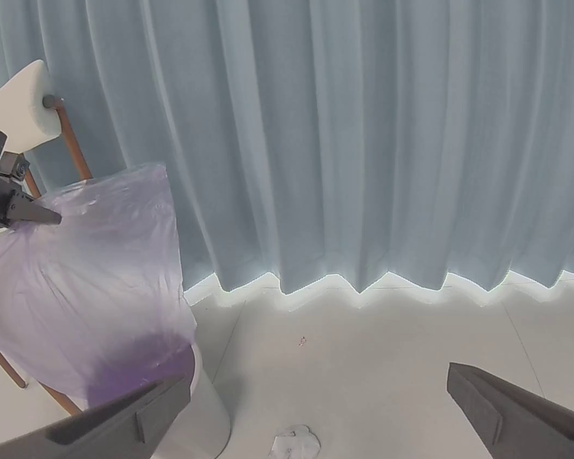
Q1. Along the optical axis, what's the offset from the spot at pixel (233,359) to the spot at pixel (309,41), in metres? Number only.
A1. -0.172

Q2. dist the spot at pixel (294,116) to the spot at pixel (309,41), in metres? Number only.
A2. 0.175

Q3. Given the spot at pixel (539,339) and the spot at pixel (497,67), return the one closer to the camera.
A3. spot at pixel (497,67)

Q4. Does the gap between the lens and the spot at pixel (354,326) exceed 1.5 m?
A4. no

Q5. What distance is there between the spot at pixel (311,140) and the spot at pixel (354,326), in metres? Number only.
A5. 0.525

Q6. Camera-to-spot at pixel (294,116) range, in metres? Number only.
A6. 0.648

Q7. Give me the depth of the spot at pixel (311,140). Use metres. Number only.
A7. 0.690

